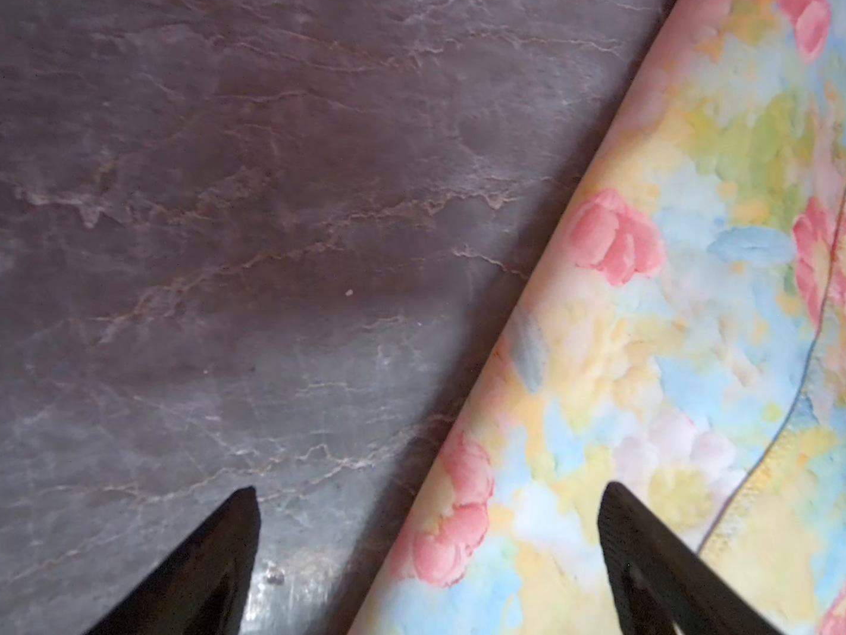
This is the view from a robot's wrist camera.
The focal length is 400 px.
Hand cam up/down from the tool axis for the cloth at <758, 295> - Up
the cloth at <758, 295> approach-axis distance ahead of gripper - 67 millimeters
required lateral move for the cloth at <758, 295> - Right
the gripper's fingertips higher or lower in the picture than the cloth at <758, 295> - Lower
